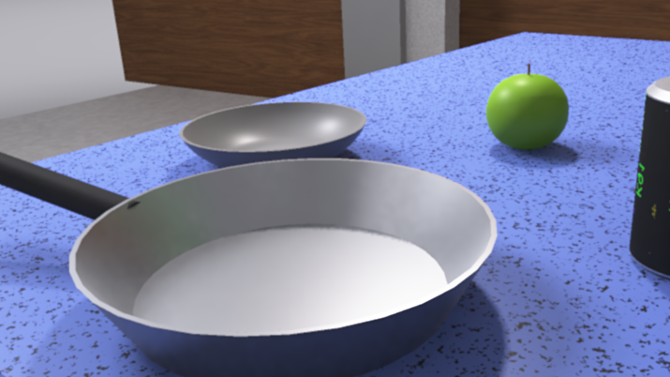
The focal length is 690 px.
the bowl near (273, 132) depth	0.712 m
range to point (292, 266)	0.440 m
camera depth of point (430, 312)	0.326 m
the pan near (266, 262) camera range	0.449 m
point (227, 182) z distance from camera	0.501 m
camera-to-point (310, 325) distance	0.373 m
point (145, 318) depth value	0.390 m
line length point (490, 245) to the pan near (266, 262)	0.155 m
